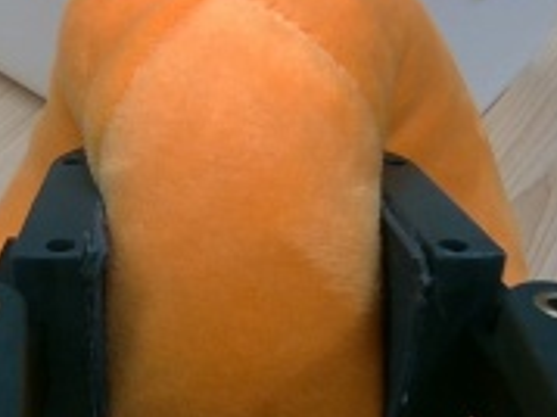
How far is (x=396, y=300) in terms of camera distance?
89 millimetres

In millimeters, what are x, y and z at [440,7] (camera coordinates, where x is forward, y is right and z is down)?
(187, 42, -53)

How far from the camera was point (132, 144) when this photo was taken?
8.7cm

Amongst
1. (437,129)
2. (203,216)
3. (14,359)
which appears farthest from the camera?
(437,129)

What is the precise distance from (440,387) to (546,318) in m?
0.016

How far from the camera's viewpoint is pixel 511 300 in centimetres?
8.1

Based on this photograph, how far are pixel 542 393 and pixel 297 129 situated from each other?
0.041m

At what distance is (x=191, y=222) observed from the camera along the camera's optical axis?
8.4cm

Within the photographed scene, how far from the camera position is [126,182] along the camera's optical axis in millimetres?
87

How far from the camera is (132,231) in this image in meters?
0.085

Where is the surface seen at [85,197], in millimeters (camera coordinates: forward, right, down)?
(91, -27, -2)

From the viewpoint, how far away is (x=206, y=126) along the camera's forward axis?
8.6 centimetres

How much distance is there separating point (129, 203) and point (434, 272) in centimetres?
3.8

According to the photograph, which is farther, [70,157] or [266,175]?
[70,157]

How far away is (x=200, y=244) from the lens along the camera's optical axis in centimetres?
8.4

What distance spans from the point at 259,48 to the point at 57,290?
0.041 m

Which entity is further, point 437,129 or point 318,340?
point 437,129

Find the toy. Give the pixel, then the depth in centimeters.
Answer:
[234,213], 8.4 centimeters
